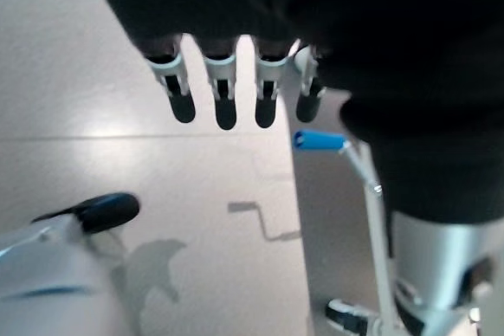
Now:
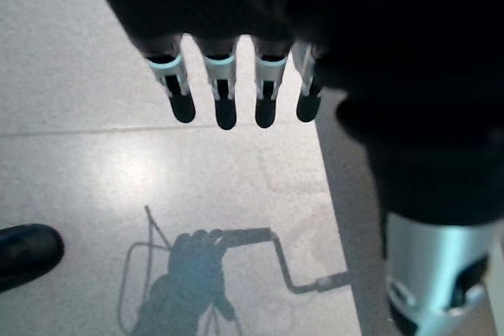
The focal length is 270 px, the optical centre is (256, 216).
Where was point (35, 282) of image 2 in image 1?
[123, 225]
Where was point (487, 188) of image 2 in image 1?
on the gripper
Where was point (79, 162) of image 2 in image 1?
[145, 154]
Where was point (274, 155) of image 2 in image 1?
[261, 153]
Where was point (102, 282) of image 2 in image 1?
[160, 228]
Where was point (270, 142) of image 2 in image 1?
[259, 145]
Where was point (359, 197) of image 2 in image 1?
[313, 183]
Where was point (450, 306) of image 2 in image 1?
on the gripper
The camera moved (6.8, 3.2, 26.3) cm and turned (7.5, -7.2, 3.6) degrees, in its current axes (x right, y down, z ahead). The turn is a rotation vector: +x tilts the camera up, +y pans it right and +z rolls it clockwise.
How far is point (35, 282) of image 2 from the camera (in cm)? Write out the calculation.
Same point in image 1: (123, 225)
Lens distortion: small
Without the rotation = (123, 225) rotated by (-7.5, 7.2, -3.6) degrees = (163, 266)
Disparity in x = 163 - 35 = 128 px
Pixels from centre = 163 - 256 = -93 px
Depth = (focal length · move right - pixels from centre · move ahead) / disparity = (270 · 6.8 - (-93) · 26.3) / 128 = (1836 - (-2445.9)) / 128 = 4281.9 / 128 = 33.5 cm
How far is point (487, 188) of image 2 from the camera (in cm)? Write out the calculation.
Same point in image 1: it moves with the camera, so can't triangulate
Depth by eye ≈ 6.9 cm
